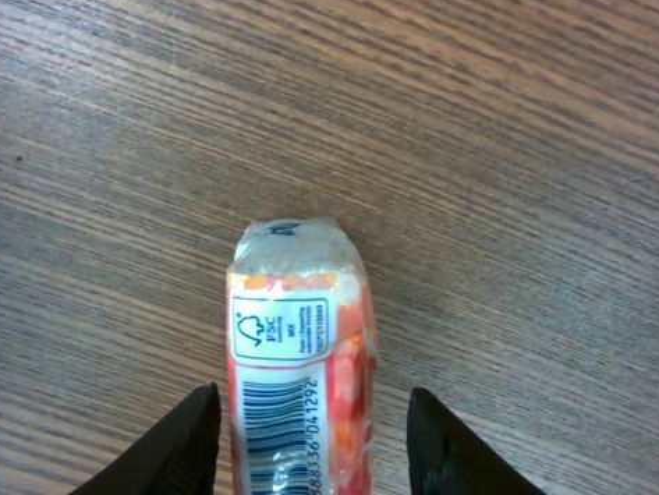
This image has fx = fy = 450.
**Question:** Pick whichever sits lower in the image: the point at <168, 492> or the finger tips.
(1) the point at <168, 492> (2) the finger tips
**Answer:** (1) the point at <168, 492>

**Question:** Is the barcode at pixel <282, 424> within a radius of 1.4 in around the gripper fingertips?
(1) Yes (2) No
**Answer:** (1) Yes

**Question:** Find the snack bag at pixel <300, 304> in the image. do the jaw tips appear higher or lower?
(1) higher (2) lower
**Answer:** (2) lower

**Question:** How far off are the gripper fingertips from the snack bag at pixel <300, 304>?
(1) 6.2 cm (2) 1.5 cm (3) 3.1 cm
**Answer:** (3) 3.1 cm

